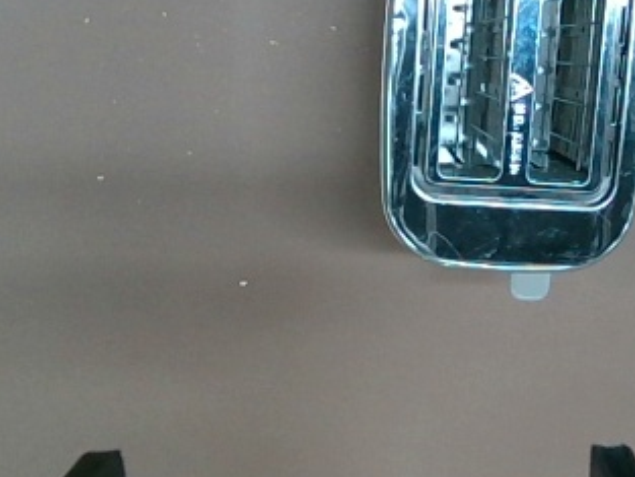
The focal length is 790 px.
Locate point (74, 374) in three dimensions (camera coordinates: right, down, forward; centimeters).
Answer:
(-19.8, 11.1, 68.6)

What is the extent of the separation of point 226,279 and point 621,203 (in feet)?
1.10

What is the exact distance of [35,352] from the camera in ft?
2.24

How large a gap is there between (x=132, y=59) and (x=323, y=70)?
0.15 metres

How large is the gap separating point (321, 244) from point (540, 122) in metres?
0.25

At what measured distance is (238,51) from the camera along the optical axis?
612 millimetres

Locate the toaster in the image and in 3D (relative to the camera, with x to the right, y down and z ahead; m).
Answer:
(522, 102), at (0.115, -0.076, 0.426)

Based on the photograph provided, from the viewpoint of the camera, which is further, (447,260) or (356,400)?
(356,400)

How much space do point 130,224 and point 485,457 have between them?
1.164 ft

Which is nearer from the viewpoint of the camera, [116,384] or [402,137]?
[402,137]

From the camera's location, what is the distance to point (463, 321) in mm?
649

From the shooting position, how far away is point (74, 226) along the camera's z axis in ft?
2.15

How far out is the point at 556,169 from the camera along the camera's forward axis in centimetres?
44.9

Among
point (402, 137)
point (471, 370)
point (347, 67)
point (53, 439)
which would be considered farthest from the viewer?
point (53, 439)

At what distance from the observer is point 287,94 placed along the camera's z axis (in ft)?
2.02

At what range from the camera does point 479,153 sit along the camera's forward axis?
492 millimetres

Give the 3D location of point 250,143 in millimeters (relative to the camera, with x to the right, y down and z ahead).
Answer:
(-52, -76, 628)

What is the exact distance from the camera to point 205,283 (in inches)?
25.92
